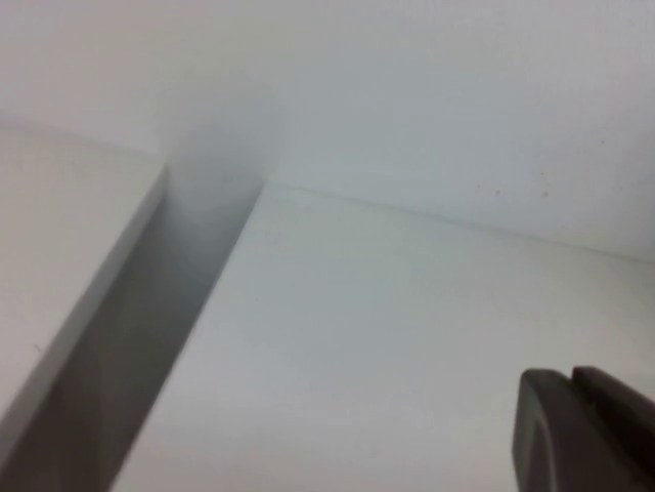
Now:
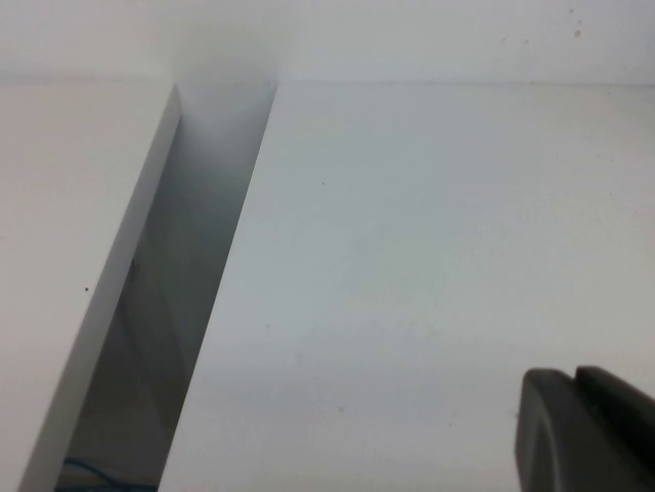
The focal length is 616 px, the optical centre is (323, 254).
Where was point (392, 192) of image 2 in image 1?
[359, 306]
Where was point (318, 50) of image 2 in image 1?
[309, 162]
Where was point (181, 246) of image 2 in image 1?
[134, 321]
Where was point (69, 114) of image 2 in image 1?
[57, 174]
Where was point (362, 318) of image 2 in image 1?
[314, 427]
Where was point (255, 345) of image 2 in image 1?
[202, 438]
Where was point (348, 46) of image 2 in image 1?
[337, 164]
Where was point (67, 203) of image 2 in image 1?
[37, 260]
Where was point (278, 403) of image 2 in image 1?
out of view
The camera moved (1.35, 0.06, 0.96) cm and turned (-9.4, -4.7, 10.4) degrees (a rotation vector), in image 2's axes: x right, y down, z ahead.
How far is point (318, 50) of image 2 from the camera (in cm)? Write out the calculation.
Same point in image 1: (309, 162)
Lens distortion: small
Without the rotation = (309, 162) rotated by (9.4, 4.7, -10.4) degrees = (333, 55)
Parallax in x = 333 - 318 = 15 px
Pixels from centre = 333 - 323 = 10 px
Depth = (focal length * move right - pixels from centre * move ahead) / parallax = (616 * 1.35 - 10 * 0.96) / 15 = (831.6 - 9.6) / 15 = 822 / 15 = 54.8 cm
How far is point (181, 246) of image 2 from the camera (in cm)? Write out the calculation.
Same point in image 1: (134, 321)
Lens distortion: small
Without the rotation = (134, 321) rotated by (9.4, 4.7, -10.4) degrees = (195, 247)
Parallax in x = 195 - 181 = 14 px
Pixels from centre = 195 - 323 = -128 px
Depth = (focal length * move right - pixels from centre * move ahead) / parallax = (616 * 1.35 - (-128) * 0.96) / 14 = (831.6 - (-122.88)) / 14 = 954.48 / 14 = 68.2 cm
